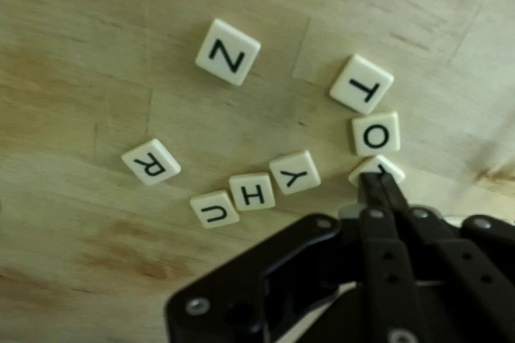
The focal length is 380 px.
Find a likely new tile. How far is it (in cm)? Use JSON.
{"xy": [363, 81], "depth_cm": 14.5}
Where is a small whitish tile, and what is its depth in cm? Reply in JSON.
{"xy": [148, 159], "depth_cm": 16.4}
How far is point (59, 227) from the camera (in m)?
0.193
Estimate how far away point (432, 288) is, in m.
0.095
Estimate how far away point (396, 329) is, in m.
0.070
